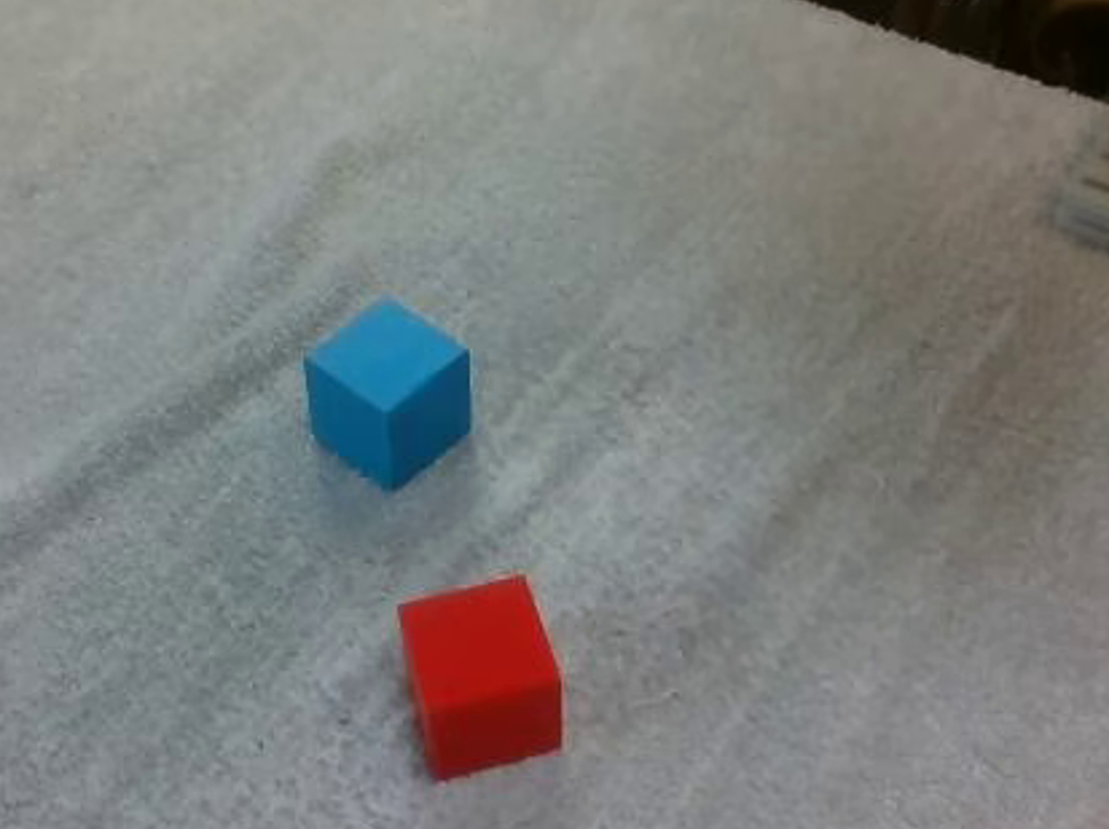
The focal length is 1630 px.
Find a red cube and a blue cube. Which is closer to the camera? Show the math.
Red cube: at (484, 669), depth: about 45.0 cm
Blue cube: at (388, 382), depth: about 52.2 cm
Depths: 45.0 < 52.2
Closer to the camera: red cube
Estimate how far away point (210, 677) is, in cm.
49.4
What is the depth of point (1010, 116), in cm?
67.3
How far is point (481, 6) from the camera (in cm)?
72.4
